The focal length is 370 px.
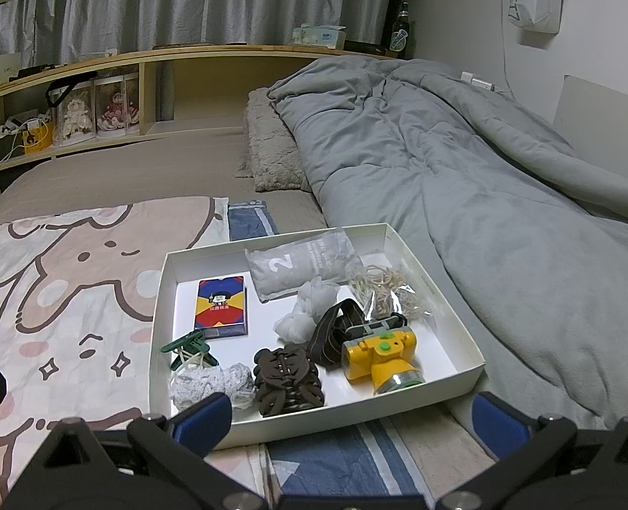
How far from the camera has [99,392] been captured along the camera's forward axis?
0.334 m

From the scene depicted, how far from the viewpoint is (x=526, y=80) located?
33.75 inches

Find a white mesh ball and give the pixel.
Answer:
(310,309)

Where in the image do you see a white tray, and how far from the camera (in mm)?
(468,356), 346 mm

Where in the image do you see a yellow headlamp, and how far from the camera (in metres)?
(380, 356), 0.327 metres

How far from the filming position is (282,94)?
0.859 metres

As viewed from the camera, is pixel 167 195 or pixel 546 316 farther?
pixel 167 195

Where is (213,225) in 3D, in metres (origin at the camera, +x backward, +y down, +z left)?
(-0.622, -0.053, 0.172)

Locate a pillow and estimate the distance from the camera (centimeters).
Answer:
(267, 156), 87.1 centimeters

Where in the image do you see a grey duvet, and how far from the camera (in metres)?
(523,206), 0.455 metres

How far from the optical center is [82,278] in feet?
1.630

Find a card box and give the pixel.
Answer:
[222, 306]

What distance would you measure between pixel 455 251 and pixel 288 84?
24.90 inches

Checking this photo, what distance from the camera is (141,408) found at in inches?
12.68

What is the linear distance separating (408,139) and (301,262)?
15.56 inches

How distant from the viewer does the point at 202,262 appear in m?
0.491

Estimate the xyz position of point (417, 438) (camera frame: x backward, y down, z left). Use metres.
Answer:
(-0.324, 0.179, -0.099)

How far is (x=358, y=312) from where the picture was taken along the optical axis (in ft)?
1.304

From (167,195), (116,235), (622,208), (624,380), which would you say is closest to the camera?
(624,380)

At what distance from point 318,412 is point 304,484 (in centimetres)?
6.6

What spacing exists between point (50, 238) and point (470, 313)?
2.331ft

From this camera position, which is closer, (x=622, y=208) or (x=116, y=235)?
(x=622, y=208)

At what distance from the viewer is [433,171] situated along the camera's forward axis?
0.615m
